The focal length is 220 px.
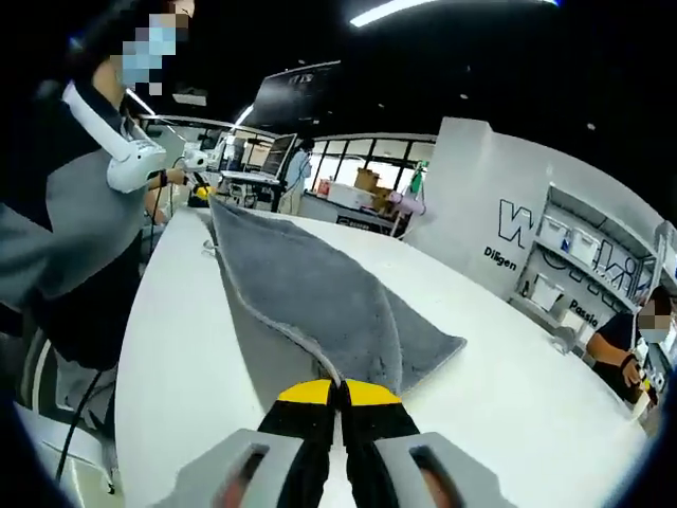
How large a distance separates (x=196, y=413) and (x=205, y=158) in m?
0.691

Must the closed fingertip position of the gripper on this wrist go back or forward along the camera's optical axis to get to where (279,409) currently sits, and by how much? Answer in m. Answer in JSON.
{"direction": "back", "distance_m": 0.053}

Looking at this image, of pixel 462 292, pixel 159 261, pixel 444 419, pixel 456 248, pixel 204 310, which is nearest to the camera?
pixel 444 419

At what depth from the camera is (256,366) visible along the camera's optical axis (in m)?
0.189

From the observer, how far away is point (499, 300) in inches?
32.29

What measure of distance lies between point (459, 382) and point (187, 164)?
2.724 ft

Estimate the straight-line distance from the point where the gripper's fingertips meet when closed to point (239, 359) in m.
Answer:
0.126

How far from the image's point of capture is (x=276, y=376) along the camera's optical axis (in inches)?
7.37

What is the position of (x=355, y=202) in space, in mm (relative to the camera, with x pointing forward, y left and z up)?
(2534, -188, 825)

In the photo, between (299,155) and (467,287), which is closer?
(467,287)

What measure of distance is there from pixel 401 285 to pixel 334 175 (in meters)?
5.644

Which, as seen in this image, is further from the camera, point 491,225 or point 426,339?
point 491,225

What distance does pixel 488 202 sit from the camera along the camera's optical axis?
220.9cm

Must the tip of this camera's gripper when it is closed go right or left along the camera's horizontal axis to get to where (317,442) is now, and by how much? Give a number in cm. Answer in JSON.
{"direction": "left", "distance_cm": 1.9}

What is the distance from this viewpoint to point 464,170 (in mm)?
2348

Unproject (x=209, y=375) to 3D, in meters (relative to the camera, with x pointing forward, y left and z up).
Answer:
(0.157, 0.113, -0.089)

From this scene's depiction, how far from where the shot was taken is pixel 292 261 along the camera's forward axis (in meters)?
0.415

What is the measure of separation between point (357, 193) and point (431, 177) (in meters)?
1.146

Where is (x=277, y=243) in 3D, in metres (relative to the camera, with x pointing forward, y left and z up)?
(0.471, 0.136, 0.063)

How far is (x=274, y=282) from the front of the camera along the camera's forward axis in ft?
1.084

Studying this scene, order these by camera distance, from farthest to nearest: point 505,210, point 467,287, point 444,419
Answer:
point 505,210, point 467,287, point 444,419

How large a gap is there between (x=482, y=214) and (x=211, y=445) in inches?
117.15

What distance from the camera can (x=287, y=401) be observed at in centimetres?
8.1

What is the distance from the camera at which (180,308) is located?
0.698 ft

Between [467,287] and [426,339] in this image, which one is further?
[467,287]

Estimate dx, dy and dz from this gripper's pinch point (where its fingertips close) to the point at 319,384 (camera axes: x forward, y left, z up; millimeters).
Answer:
(-30, 21, 2)

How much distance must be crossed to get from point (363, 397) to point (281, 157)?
1.073 meters
